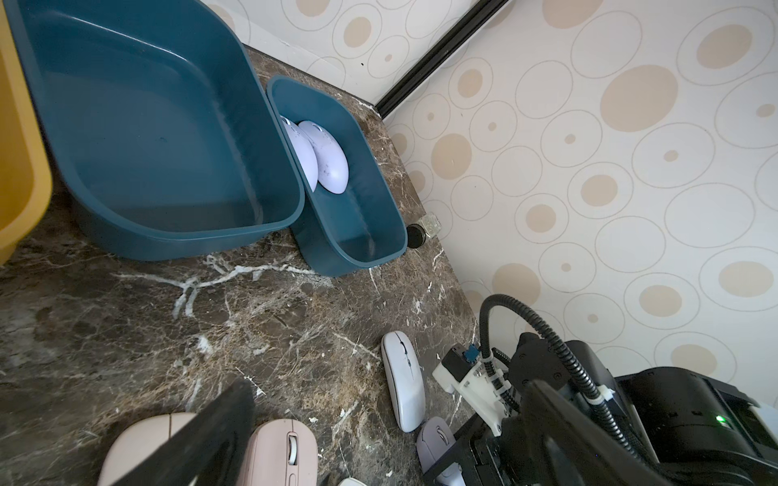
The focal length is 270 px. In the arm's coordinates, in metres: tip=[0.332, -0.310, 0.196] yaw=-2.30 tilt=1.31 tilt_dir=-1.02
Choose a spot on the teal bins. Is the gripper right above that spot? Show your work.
Teal bins: at (177, 240)
Where the gripper would land: (194, 445)
Offset right in the image: about -0.073 m
Offset up in the image: about 0.090 m
Image right, in the arm's axes = (cos(yaw), sin(yaw)) = (cos(-2.30), sin(-2.30)) = (-0.666, -0.746)
Image up, in the arm's axes = (-sin(yaw), cos(yaw)) = (0.746, -0.666)
Move = offset right * image right + offset up * image up = -0.073 * (-0.666, -0.746) + 0.090 * (0.746, -0.666) = (0.116, -0.005) m
New position = tip + move = (0.332, -0.310) + (0.116, -0.005) = (0.448, -0.315) m
Distance to move = sqrt(0.116^2 + (-0.005)^2) = 0.116 m
Lined up (within 0.02 m)? 0.116 >= 0.02, so no
